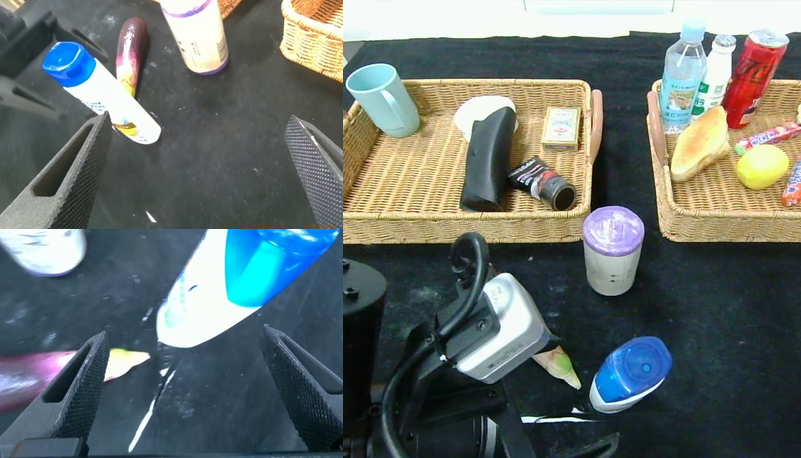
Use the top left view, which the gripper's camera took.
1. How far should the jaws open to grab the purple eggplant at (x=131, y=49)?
4.5 centimeters
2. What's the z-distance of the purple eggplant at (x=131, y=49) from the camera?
37.6 centimeters
